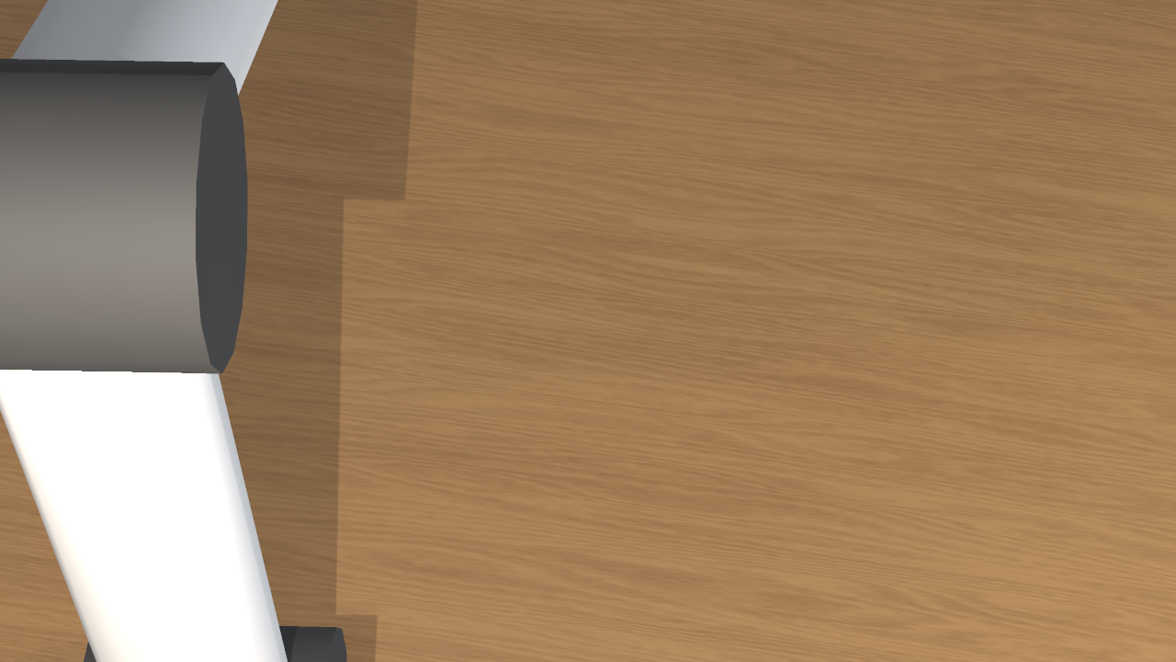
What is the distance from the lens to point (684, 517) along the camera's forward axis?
1282mm

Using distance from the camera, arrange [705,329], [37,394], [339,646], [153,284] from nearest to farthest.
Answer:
[153,284] → [37,394] → [339,646] → [705,329]

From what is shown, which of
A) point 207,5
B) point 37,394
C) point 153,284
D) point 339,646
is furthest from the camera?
point 339,646

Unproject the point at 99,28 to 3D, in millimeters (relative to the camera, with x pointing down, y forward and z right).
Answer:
(-100, 818, -161)

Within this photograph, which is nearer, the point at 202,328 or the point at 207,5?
the point at 202,328

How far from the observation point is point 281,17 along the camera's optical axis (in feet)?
4.579

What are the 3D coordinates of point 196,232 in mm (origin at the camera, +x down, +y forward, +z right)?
(-29, 733, -116)

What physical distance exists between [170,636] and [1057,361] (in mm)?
559

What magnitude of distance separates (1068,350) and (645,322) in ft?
0.736

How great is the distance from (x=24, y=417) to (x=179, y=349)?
94mm

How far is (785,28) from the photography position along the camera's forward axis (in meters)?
1.389

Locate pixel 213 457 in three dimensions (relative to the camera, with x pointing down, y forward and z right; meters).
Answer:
(0.045, 0.876, -0.132)

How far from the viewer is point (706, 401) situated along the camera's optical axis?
1.305 m

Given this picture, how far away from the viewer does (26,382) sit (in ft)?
2.612

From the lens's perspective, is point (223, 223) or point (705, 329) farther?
point (705, 329)

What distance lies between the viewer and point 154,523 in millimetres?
874

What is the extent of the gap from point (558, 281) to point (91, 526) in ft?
1.628

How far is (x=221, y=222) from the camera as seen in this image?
0.777 m

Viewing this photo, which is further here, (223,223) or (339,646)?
(339,646)

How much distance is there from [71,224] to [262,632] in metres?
0.302

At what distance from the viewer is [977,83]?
1.374 meters

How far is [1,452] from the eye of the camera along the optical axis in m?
1.300

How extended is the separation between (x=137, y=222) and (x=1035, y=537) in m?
0.667
